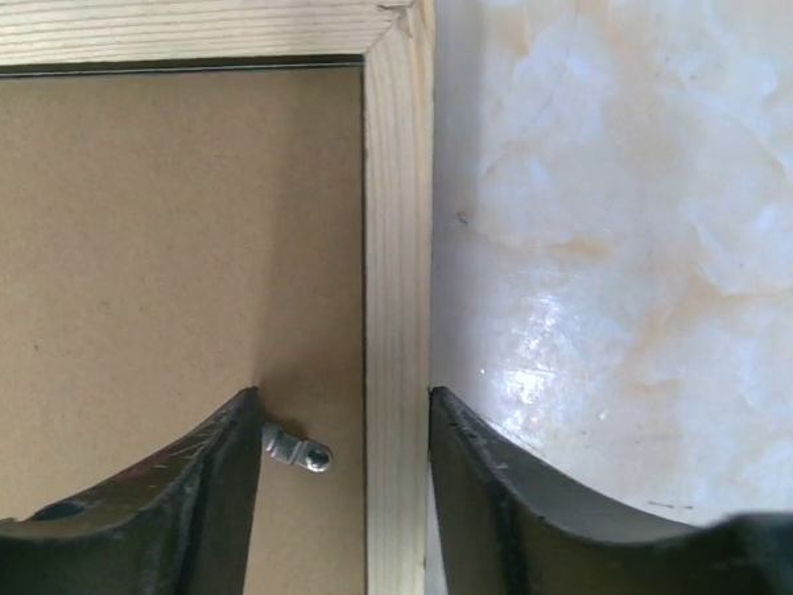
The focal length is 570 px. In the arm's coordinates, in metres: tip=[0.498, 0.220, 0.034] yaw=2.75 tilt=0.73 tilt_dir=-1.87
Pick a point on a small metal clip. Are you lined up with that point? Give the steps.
Small metal clip: pixel (297, 450)
Where the gripper would land if lowered vertically: (348, 390)
Error right in the picture: about -0.014 m
Error up in the picture: about -0.018 m
Picture right, in the arm's axes = (cos(yaw), sin(yaw)) = (cos(2.75), sin(2.75)) = (-0.924, 0.382)
Picture up, in the arm's axes = (-sin(yaw), cos(yaw)) = (-0.382, -0.924)
Move = error right * picture right + error up * picture up = -0.014 * (-0.924, 0.382) + (-0.018) * (-0.382, -0.924) = (0.020, 0.011) m
New position = tip + move = (0.498, 0.220) + (0.020, 0.011) = (0.518, 0.231) m
Distance to move = sqrt(0.020^2 + 0.011^2) = 0.023 m
Lined up (within 0.02 m)? 0.023 >= 0.02, so no
